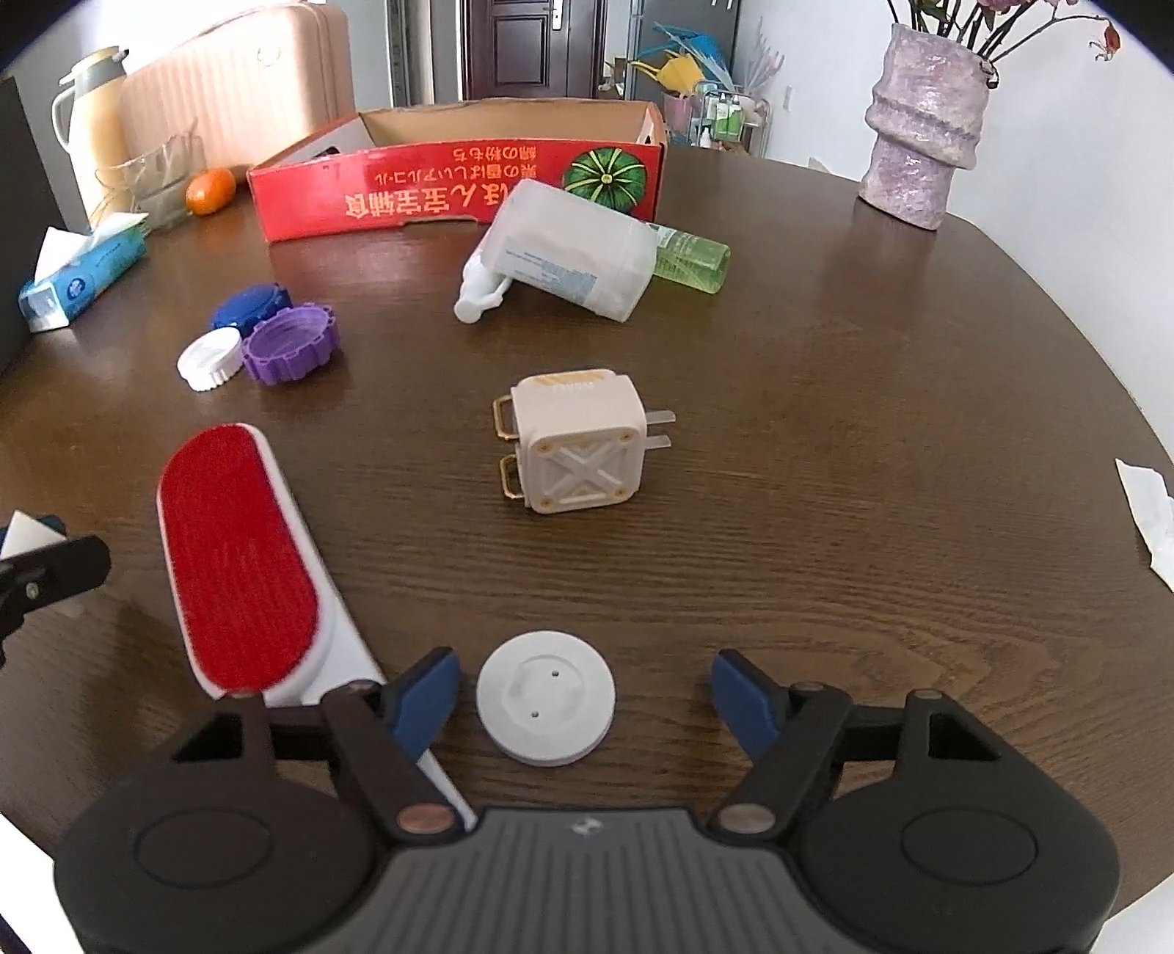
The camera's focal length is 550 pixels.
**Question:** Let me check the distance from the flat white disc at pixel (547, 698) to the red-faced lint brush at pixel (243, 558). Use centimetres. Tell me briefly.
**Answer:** It comes to 10.7 cm.

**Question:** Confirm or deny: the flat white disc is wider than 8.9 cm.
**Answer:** no

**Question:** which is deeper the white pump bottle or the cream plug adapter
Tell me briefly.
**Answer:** The white pump bottle is the farther one.

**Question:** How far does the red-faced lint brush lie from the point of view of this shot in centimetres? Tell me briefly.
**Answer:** Roughly 15.1 cm.

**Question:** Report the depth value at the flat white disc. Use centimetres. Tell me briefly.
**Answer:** About 15.2 cm.

